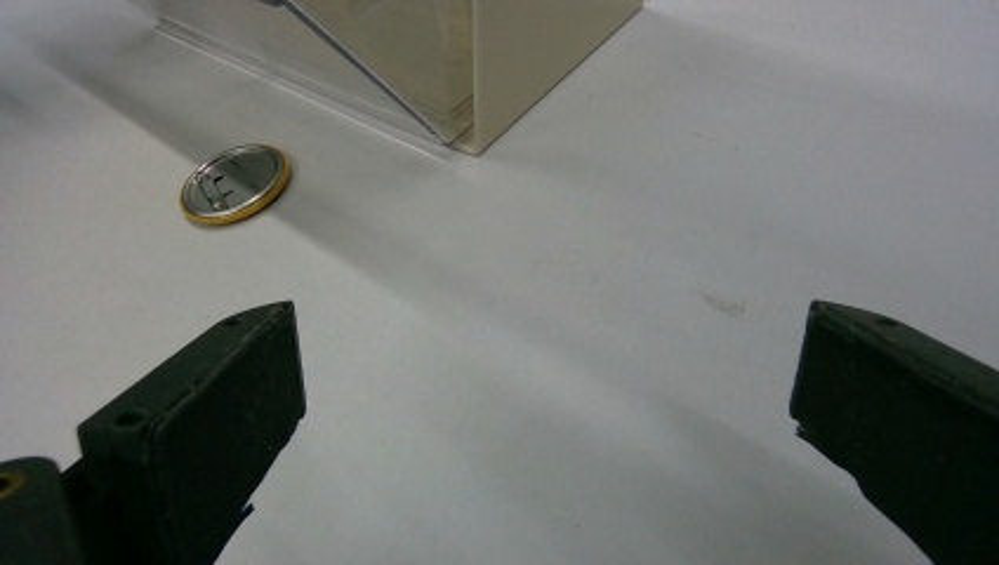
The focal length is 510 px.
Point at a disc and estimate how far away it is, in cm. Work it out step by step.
Pixel: (236, 182)
Opposite edges: (184, 210), (285, 159)
Size in pixels = sqrt((285 - 184)^2 + (210 - 159)^2) = 113 px
Real size ≈ 4.2 cm
Depth = focal length * real size / size in pixels = 510 * 4.2 / 113 = 19.0 cm
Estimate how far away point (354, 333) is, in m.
0.151
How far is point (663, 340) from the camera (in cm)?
13.5
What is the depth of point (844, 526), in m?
0.104
